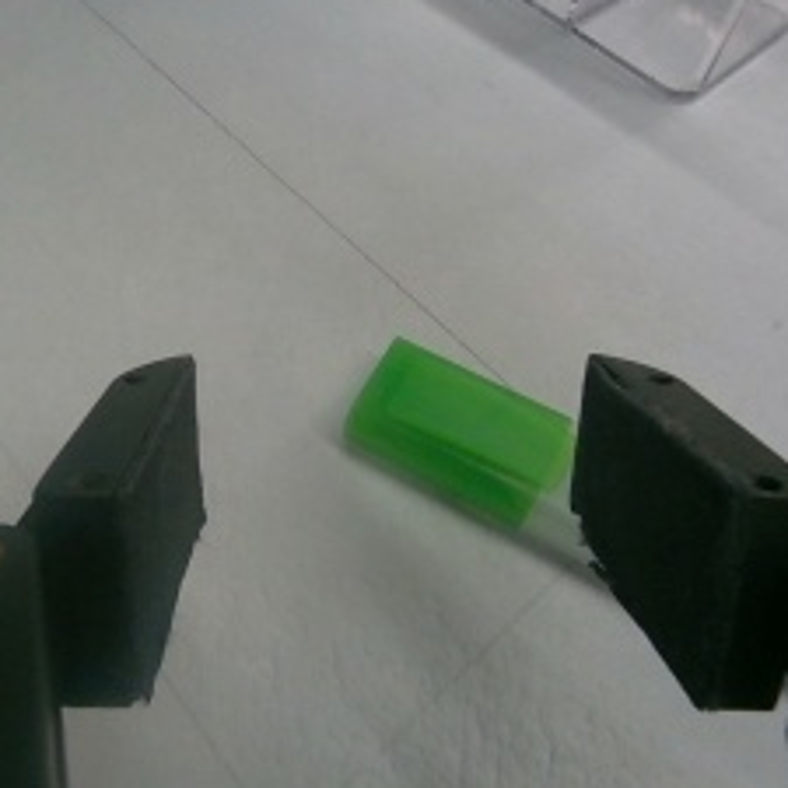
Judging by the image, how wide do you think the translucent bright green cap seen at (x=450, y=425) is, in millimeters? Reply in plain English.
Edge to edge, the translucent bright green cap seen at (x=450, y=425) spans 24 millimeters.

